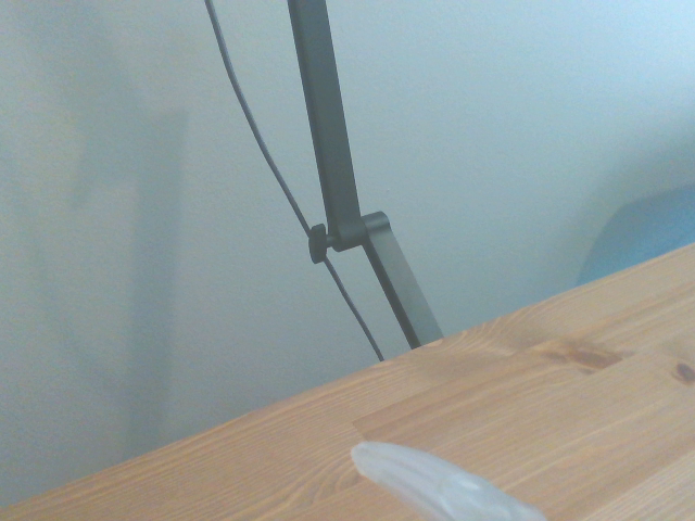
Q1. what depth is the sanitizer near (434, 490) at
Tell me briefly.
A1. Approximately 37cm.

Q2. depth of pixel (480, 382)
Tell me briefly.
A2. 47cm, roughly.

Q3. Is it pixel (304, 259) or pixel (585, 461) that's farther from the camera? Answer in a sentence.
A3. My answer is pixel (304, 259).

